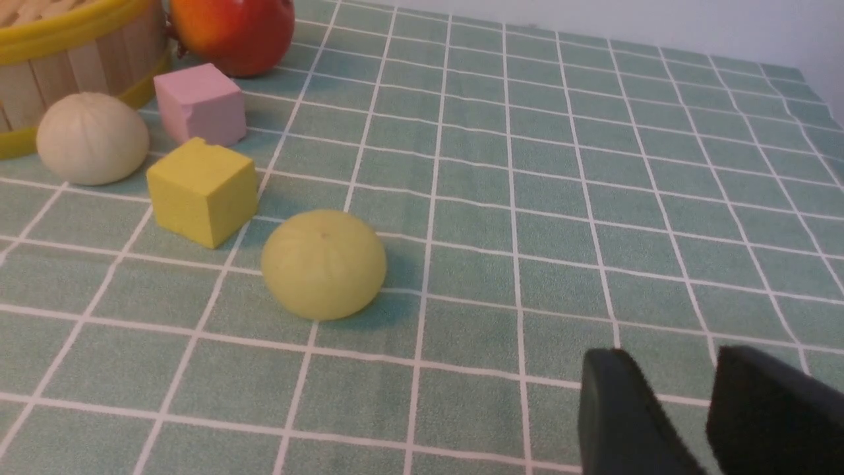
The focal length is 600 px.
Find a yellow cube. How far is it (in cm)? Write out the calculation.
Pixel: (203, 179)
Edge pixels: (149, 168), (254, 214)
Apparent span = √((254 - 149)² + (214 - 168)²) = 115 px
Actual span ≈ 5.4 cm
Distance = focal length × actual span / apparent span = 600 × 5.4 / 115 = 28.2 cm
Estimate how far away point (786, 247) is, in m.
0.364
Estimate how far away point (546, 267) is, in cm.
32.2
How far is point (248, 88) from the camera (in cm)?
40.7
